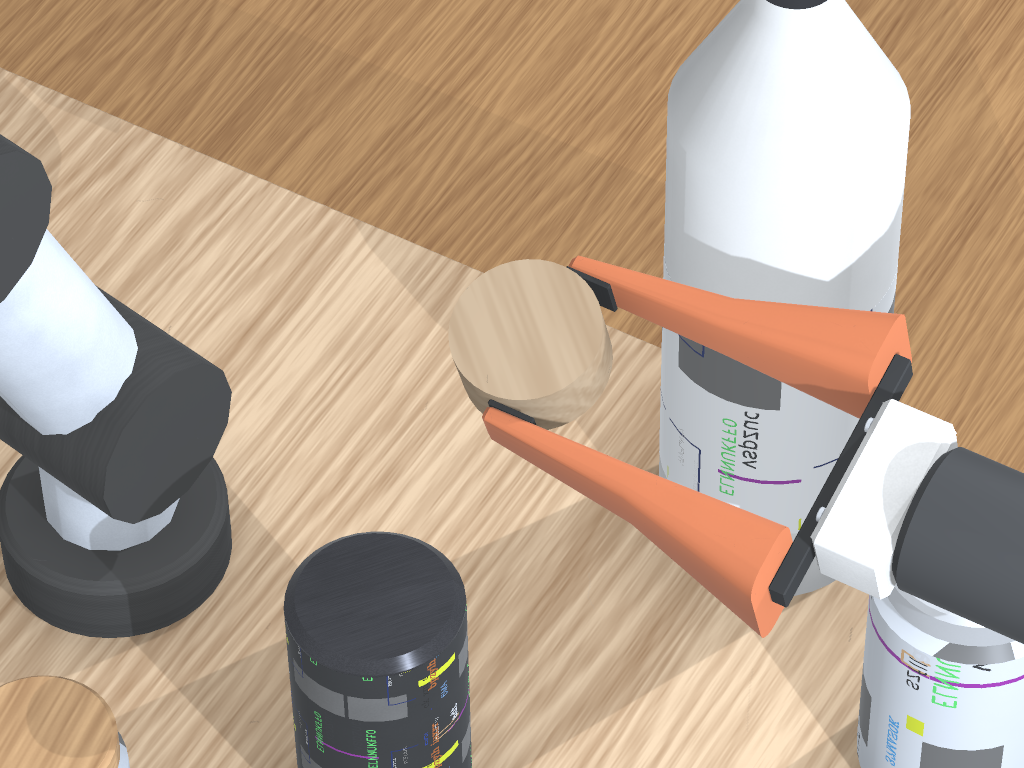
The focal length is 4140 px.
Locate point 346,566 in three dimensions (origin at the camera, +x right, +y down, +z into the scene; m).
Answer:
(-0.060, 0.066, 1.502)

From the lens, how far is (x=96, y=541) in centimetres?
161.6

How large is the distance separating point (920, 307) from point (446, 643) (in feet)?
3.654

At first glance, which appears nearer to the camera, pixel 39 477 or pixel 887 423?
pixel 887 423

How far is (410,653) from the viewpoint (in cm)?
147.6

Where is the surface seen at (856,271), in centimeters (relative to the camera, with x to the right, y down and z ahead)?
(12.6, -4.1, 151.2)

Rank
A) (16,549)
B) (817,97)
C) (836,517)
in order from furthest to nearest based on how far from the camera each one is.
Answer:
(16,549) > (817,97) > (836,517)

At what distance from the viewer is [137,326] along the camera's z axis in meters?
1.575

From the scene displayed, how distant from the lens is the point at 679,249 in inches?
60.10

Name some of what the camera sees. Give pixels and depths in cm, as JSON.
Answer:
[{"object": "cylinder", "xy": [531, 341], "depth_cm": 134.4}]

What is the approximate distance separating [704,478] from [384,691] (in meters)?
0.186

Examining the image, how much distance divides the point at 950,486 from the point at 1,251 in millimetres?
338

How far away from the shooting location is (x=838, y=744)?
1.597m

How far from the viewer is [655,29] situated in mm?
2716

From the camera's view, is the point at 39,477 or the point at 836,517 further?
the point at 39,477

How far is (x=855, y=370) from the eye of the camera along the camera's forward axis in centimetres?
131.4

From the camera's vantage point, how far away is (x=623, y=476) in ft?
4.325

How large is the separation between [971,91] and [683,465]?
1.111 metres
